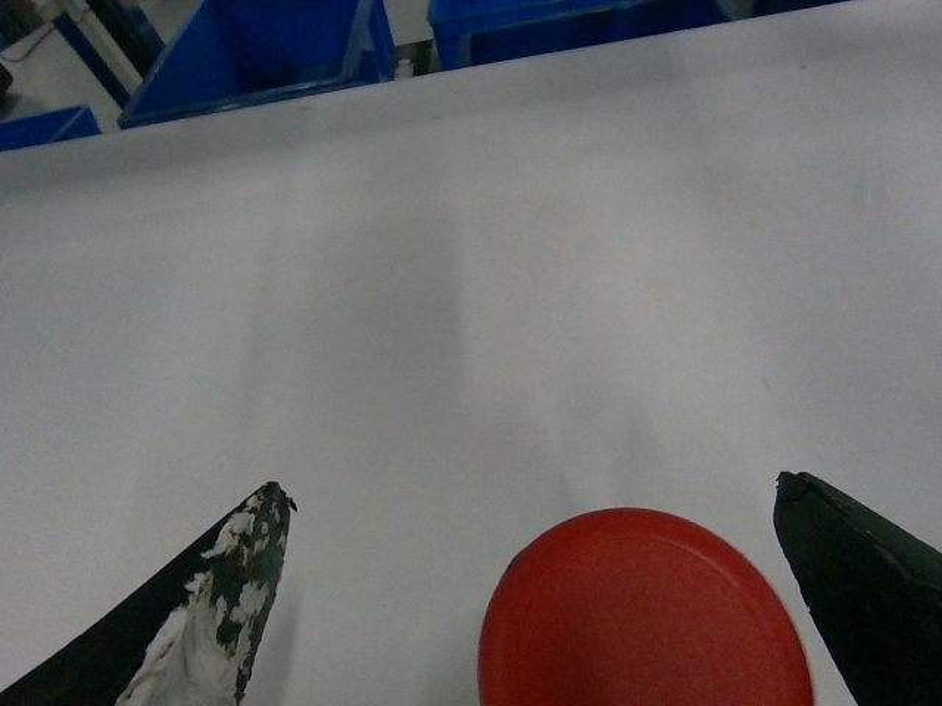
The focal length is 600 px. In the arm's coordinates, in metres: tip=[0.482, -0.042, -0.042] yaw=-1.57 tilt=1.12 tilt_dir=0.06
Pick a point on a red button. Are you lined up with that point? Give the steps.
Red button: at (645, 611)
Going straight down, the gripper lands at: (553, 569)
Gap right in the picture ≈ 0.013 m
Gap up in the picture ≈ -0.023 m
Picture right, in the arm's axes = (cos(yaw), sin(yaw)) = (cos(-1.57), sin(-1.57)) = (0.001, -1.000)
Picture up, in the arm's axes = (-sin(yaw), cos(yaw)) = (1.000, 0.001)
Move = gap right × picture right + gap up × picture up = 0.013 × (0.001, -1.000) + (-0.023) × (1.000, 0.001) = (-0.023, -0.013) m
Target = tip + move = (0.482, -0.042) + (-0.023, -0.013) = (0.459, -0.055) m
Distance to move = √((-0.023)² + (-0.013)²) = 0.026 m
Lined up (within 0.02 m)? 0.026 ≥ 0.02, so no
